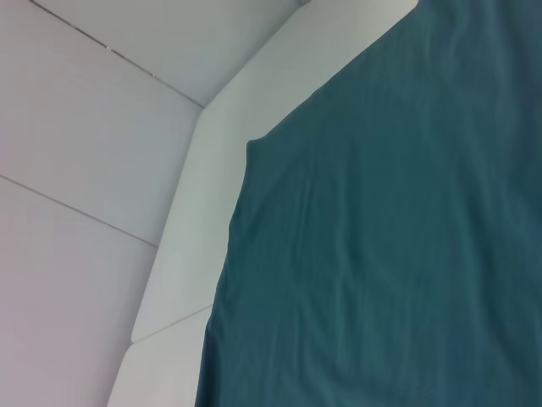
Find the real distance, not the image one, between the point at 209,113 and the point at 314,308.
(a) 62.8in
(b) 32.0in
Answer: b
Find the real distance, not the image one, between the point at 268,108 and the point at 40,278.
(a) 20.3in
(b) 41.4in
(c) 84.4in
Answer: a
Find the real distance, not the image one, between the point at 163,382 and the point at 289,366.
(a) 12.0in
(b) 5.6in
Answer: a
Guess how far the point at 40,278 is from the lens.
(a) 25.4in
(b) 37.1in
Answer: b
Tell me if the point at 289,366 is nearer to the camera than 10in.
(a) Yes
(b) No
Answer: b
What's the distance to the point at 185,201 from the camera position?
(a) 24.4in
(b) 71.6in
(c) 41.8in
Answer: c
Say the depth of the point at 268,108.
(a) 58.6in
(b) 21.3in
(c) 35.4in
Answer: c
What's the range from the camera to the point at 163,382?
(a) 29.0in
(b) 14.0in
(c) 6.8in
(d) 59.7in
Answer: a
